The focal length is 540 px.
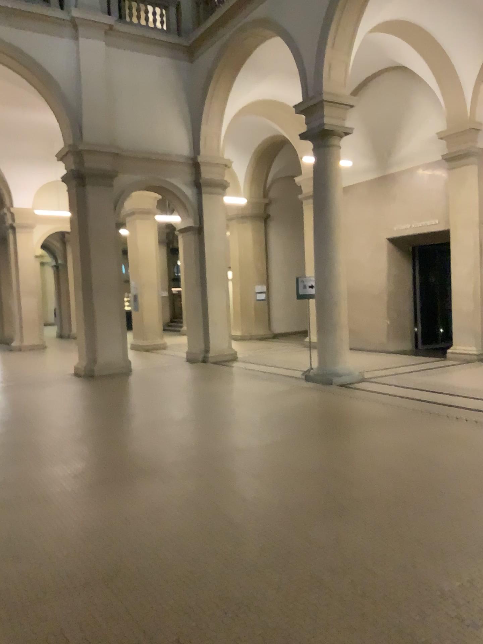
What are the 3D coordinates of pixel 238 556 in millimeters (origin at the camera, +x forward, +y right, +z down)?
(3191, -8, 1428)

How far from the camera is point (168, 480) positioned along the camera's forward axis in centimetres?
449

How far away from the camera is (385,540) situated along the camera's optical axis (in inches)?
131

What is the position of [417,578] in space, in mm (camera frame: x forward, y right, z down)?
(2885, 949, 1412)

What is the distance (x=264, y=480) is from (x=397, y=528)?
1231 mm

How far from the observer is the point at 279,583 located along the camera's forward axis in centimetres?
289

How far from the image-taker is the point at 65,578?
9.92 feet

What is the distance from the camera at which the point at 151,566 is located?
312 centimetres

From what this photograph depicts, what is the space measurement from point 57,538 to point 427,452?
318cm

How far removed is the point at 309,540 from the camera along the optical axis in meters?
3.35

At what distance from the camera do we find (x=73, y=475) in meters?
4.70

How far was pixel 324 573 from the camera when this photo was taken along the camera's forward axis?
297cm

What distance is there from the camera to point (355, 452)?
16.2 ft

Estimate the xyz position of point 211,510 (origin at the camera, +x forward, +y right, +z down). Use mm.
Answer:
(3854, -208, 1401)
